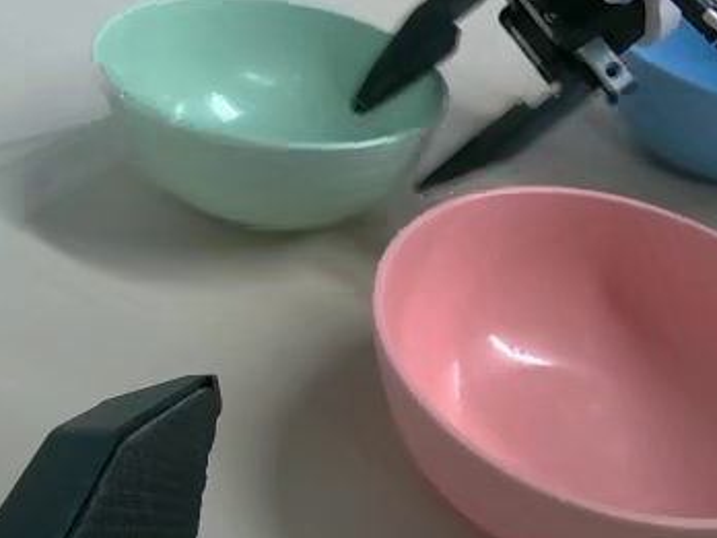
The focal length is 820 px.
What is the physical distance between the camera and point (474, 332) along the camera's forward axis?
0.261m

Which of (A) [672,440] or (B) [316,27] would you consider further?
(B) [316,27]

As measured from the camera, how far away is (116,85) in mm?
280

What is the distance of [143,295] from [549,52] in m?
0.168

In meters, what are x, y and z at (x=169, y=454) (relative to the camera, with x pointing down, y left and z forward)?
(0.019, 0.019, 0.084)

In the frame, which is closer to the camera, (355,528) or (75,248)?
(355,528)

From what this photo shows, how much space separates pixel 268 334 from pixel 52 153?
0.133 m

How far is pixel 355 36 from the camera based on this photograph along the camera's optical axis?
1.144ft

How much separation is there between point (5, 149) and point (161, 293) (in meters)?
0.108

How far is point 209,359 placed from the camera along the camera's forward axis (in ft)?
0.824

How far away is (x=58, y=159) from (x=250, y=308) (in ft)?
0.376

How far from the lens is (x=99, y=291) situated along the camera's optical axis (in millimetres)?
273

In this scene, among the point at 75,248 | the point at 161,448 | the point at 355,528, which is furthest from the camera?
the point at 75,248

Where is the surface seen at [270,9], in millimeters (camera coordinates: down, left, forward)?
(-111, 37, 359)

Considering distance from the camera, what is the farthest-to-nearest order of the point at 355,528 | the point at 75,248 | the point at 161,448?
the point at 75,248
the point at 355,528
the point at 161,448

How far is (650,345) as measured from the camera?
10.29 inches

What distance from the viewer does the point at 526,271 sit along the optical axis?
266 millimetres

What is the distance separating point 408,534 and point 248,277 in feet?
0.371

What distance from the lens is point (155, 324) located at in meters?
0.262

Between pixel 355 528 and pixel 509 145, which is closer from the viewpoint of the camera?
pixel 355 528

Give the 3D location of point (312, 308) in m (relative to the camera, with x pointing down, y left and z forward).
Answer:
(0.013, 0.015, 0.272)

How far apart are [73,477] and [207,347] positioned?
18.7 centimetres

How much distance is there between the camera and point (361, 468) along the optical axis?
0.221 metres
